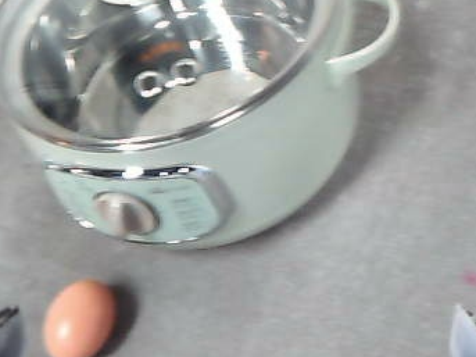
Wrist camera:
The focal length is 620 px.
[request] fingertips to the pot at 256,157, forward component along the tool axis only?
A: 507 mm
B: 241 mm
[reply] B
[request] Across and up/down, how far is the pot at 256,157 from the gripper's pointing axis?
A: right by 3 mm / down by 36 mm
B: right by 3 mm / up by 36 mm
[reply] A
